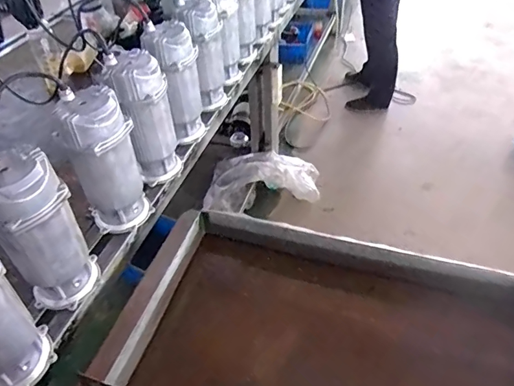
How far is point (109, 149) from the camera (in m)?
0.84
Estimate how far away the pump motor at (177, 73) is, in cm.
112.9
